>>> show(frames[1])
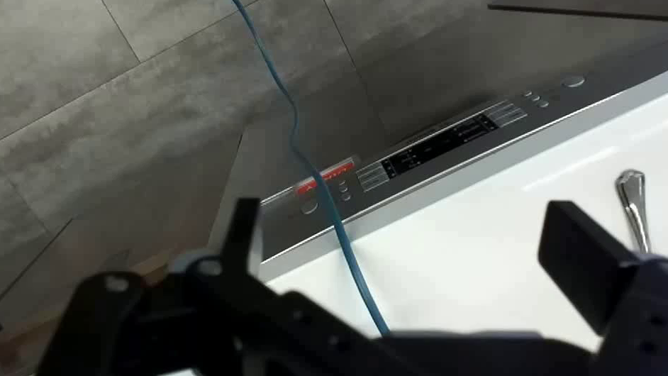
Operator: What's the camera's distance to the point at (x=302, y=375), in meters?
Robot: 0.082
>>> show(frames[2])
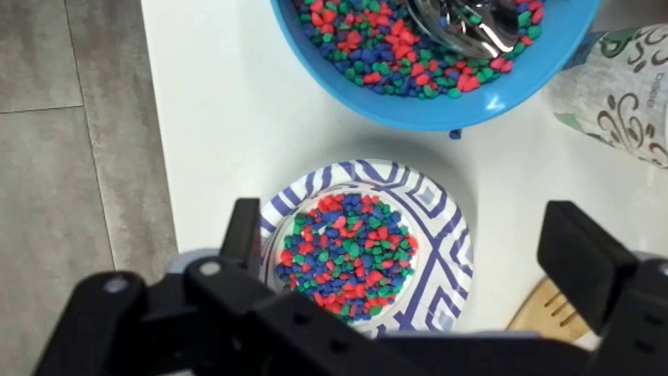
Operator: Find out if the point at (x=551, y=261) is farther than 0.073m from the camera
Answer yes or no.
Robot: yes
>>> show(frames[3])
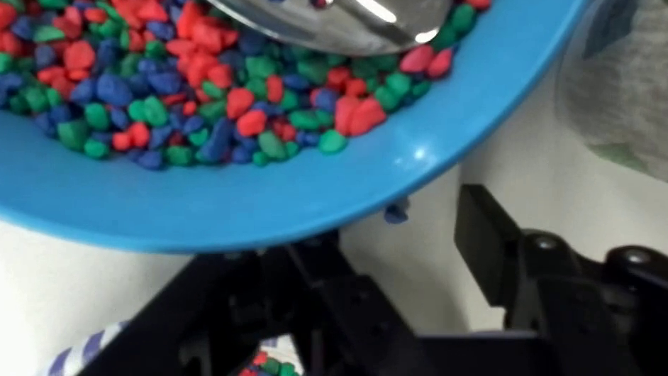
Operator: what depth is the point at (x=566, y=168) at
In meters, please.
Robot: 0.187
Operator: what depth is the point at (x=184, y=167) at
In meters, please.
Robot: 0.125
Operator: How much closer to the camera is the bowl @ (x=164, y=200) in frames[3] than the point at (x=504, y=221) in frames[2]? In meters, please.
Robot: 0.264
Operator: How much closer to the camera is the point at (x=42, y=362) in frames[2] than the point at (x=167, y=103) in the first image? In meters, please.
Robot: 1.177
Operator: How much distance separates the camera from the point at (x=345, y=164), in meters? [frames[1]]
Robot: 0.637
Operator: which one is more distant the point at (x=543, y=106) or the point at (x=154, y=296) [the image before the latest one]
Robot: point at (x=543, y=106)
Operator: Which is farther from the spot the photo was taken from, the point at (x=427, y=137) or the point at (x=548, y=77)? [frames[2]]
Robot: point at (x=427, y=137)
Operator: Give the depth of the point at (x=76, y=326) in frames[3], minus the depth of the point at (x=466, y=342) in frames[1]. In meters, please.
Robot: 0.068
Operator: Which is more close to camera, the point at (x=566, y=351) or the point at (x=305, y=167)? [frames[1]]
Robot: point at (x=566, y=351)
